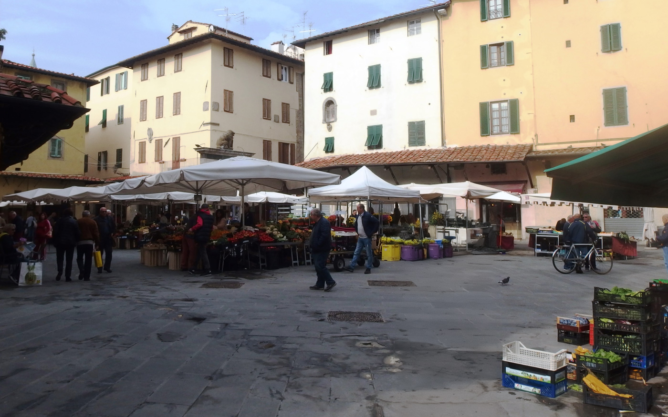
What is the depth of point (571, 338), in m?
5.30
